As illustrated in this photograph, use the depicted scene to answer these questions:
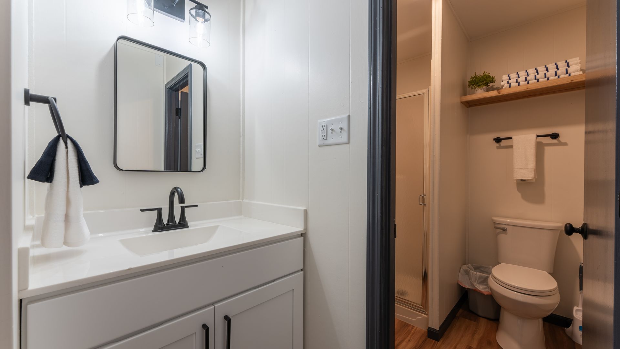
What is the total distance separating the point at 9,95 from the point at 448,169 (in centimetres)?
218

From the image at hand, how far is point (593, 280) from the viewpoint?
0.76 metres

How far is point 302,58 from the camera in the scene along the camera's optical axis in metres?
1.26

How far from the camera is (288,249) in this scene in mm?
1176

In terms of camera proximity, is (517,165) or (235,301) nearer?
(235,301)

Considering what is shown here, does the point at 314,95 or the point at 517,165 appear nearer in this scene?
the point at 314,95

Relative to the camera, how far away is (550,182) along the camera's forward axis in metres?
2.08

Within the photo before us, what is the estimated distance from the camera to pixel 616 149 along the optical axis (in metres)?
0.48

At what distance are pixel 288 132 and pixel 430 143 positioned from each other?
3.52 ft

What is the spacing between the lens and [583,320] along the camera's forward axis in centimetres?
96

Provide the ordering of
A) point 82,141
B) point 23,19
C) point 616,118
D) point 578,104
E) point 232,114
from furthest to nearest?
point 578,104 > point 232,114 > point 82,141 > point 23,19 > point 616,118

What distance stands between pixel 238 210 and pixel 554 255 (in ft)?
8.13

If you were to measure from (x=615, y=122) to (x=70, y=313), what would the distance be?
52.1 inches

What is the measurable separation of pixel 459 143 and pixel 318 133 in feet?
5.21

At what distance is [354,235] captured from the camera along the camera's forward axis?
1.07 metres

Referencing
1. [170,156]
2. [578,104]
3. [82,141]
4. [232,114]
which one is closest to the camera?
[82,141]

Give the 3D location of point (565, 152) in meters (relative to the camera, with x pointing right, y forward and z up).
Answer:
(2.02, 2.02, 0.17)

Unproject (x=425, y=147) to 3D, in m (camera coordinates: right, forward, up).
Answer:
(0.96, 2.12, 0.22)

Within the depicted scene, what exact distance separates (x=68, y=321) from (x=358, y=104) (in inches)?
44.6

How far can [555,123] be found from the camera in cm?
206

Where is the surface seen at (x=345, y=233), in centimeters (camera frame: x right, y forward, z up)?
(15, 110, -26)

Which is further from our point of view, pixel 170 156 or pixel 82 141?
pixel 170 156

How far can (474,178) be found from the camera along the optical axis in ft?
7.99
